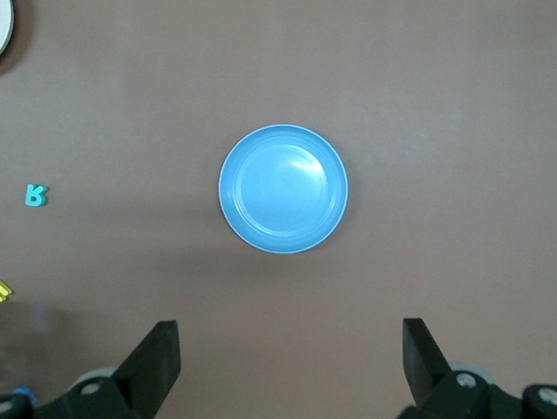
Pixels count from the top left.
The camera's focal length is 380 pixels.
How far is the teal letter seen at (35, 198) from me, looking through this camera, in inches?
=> I'd estimate 24 in.
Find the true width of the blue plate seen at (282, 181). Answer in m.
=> The blue plate seen at (282, 181): about 0.20 m.
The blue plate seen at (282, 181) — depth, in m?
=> Approximately 0.60 m.
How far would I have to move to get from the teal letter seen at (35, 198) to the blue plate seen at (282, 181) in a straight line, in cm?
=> About 40 cm apart.
